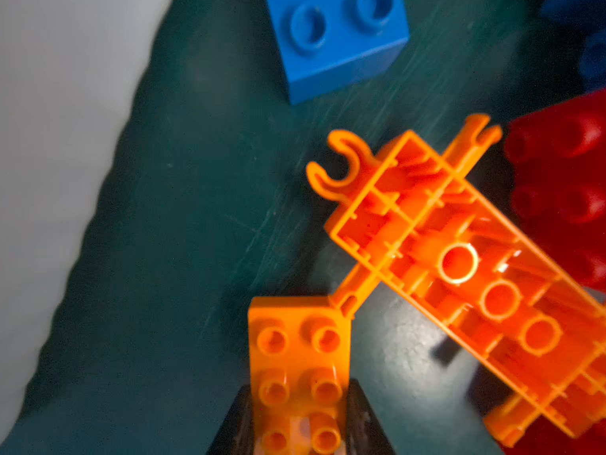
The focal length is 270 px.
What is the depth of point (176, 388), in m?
0.102
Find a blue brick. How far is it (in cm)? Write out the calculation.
Position in the image: (338, 21)
Edges: (277, 41), (405, 11)
Size in the image = sqrt((405 - 277)^2 + (41 - 11)^2) = 131 px
Actual size ≈ 3.2 cm
Depth = focal length * actual size / size in the image = 270 * 3.2 / 131 = 6.6 cm
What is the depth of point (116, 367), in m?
0.101
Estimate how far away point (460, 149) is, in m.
0.070
